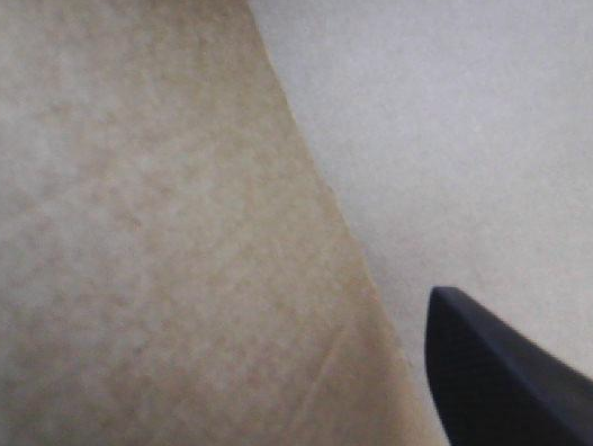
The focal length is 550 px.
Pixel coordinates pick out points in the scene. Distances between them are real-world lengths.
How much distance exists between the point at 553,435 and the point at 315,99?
10.4 cm

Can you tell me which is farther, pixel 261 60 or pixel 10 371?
pixel 261 60

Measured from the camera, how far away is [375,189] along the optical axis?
0.160 m

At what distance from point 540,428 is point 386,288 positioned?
91 mm

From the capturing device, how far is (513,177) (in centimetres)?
15.8

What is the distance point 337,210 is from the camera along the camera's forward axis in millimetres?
160

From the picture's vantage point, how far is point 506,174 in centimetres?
15.8

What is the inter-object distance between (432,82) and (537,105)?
29 mm

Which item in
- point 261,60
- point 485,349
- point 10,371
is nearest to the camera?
point 10,371

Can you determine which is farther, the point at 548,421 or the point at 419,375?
the point at 419,375

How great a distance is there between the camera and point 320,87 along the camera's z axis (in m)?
0.154

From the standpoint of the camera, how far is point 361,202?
6.36 inches

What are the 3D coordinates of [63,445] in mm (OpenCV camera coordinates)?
(-26, 25, 63)

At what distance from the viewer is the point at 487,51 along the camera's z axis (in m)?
0.150

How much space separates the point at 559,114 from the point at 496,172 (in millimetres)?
22

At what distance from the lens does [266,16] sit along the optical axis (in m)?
0.149

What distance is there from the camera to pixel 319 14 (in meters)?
0.149

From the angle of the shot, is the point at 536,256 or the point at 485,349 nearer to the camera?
the point at 485,349

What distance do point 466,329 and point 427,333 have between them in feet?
0.075

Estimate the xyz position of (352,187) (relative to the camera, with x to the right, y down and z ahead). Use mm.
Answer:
(16, -10, 161)

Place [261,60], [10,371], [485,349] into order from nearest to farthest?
1. [10,371]
2. [485,349]
3. [261,60]

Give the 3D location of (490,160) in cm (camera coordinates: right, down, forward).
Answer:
(5.4, -1.8, 15.7)
